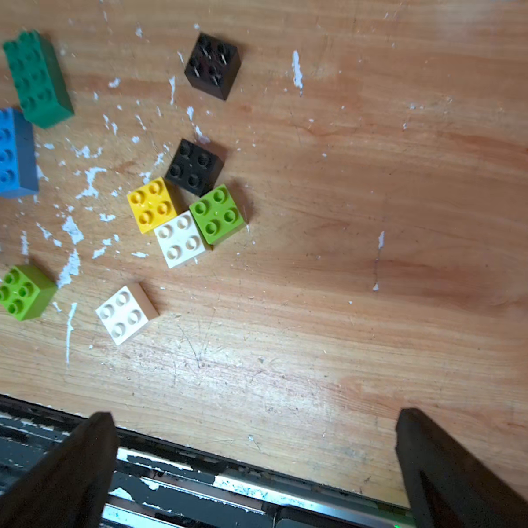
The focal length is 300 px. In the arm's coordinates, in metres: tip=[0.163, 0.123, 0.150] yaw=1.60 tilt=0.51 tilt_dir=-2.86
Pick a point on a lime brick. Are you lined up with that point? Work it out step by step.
Lime brick: pixel (25, 292)
Spot straight below the gripper: (282, 332)
Gap right in the picture ≈ -0.203 m
Gap up in the picture ≈ 0.026 m
Picture right, in the arm's axes = (cos(yaw), sin(yaw)) = (cos(1.60), sin(1.60)) = (-0.029, 1.000)
Picture up, in the arm's axes = (-sin(yaw), cos(yaw)) = (-1.000, -0.029)
Move = gap right × picture right + gap up × picture up = -0.203 × (-0.029, 1.000) + 0.026 × (-1.000, -0.029) = (-0.020, -0.204) m
Target = tip + move = (0.163, 0.123) + (-0.020, -0.204) = (0.143, -0.081) m
Distance to move = √((-0.020)² + (-0.204)²) = 0.205 m
Lined up (within 0.02 m)? 0.205 ≥ 0.02, so no
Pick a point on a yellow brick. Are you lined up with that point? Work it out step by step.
Yellow brick: pixel (152, 204)
Spot straight below the gripper: (282, 332)
Gap right in the picture ≈ -0.100 m
Gap up in the picture ≈ 0.092 m
Picture right, in the arm's axes = (cos(yaw), sin(yaw)) = (cos(1.60), sin(1.60)) = (-0.029, 1.000)
Picture up, in the arm's axes = (-sin(yaw), cos(yaw)) = (-1.000, -0.029)
Move = gap right × picture right + gap up × picture up = -0.100 × (-0.029, 1.000) + 0.092 × (-1.000, -0.029) = (-0.089, -0.103) m
Target = tip + move = (0.163, 0.123) + (-0.089, -0.103) = (0.074, 0.020) m
Distance to move = √((-0.089)² + (-0.103)²) = 0.136 m
Lined up (within 0.02 m)? 0.136 ≥ 0.02, so no
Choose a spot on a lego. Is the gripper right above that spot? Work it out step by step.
Lego: pixel (31, 56)
Spot straight below the gripper: (282, 332)
Gap right in the picture ≈ -0.205 m
Gap up in the picture ≈ 0.207 m
Picture right, in the arm's axes = (cos(yaw), sin(yaw)) = (cos(1.60), sin(1.60)) = (-0.029, 1.000)
Picture up, in the arm's axes = (-sin(yaw), cos(yaw)) = (-1.000, -0.029)
Move = gap right × picture right + gap up × picture up = -0.205 × (-0.029, 1.000) + 0.207 × (-1.000, -0.029) = (-0.201, -0.211) m
Target = tip + move = (0.163, 0.123) + (-0.201, -0.211) = (-0.038, -0.088) m
Distance to move = √((-0.201)² + (-0.211)²) = 0.291 m
Lined up (within 0.02 m)? 0.291 ≥ 0.02, so no
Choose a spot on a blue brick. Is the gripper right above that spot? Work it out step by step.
Blue brick: pixel (8, 162)
Spot straight below the gripper: (282, 332)
Gap right in the picture ≈ -0.223 m
Gap up in the picture ≈ 0.126 m
Picture right, in the arm's axes = (cos(yaw), sin(yaw)) = (cos(1.60), sin(1.60)) = (-0.029, 1.000)
Picture up, in the arm's axes = (-sin(yaw), cos(yaw)) = (-1.000, -0.029)
Move = gap right × picture right + gap up × picture up = -0.223 × (-0.029, 1.000) + 0.126 × (-1.000, -0.029) = (-0.120, -0.227) m
Target = tip + move = (0.163, 0.123) + (-0.120, -0.227) = (0.043, -0.104) m
Distance to move = √((-0.120)² + (-0.227)²) = 0.257 m
Lined up (within 0.02 m)? 0.257 ≥ 0.02, so no
